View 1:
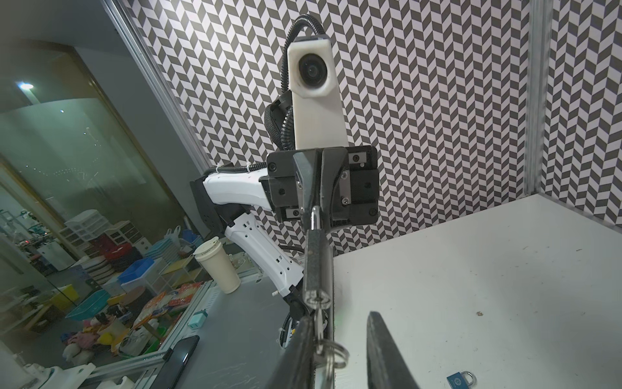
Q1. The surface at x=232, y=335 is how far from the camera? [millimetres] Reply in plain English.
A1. The picture puts the surface at x=232, y=335 at a depth of 635 millimetres.

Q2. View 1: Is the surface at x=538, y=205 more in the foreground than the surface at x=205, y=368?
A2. No

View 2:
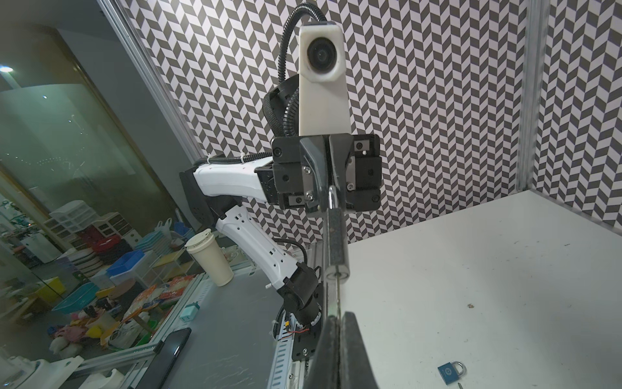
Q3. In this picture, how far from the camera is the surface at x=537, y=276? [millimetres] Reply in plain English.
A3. Judging by eye, the surface at x=537, y=276 is 475 millimetres from the camera.

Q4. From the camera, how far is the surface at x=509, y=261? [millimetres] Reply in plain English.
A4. In this image, the depth of the surface at x=509, y=261 is roughly 526 millimetres.

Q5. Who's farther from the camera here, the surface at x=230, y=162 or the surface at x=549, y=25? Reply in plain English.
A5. Checking the surface at x=230, y=162 against the surface at x=549, y=25, the farther from the camera turns out to be the surface at x=549, y=25.

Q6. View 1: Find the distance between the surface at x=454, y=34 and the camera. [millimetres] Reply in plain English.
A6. In camera coordinates, the surface at x=454, y=34 has a depth of 592 millimetres.

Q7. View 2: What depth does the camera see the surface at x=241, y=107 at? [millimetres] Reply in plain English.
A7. The depth of the surface at x=241, y=107 is 655 millimetres.

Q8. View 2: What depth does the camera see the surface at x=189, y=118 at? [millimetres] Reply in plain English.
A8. Looking through the camera, the surface at x=189, y=118 is about 662 millimetres away.

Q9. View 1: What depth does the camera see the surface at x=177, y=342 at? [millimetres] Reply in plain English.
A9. Looking through the camera, the surface at x=177, y=342 is about 683 millimetres away.

